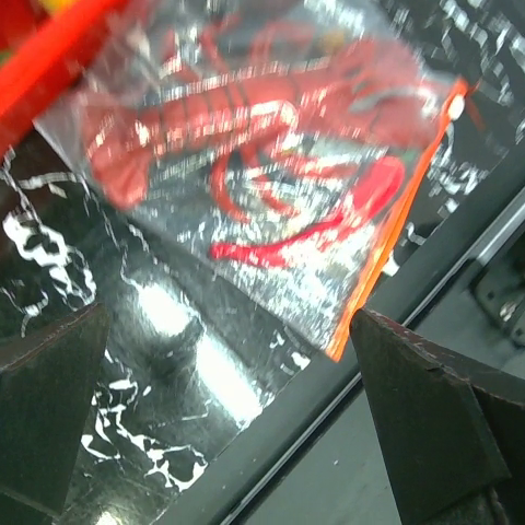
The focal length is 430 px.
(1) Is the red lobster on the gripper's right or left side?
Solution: right
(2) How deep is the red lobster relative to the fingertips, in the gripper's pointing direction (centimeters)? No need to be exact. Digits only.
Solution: 25
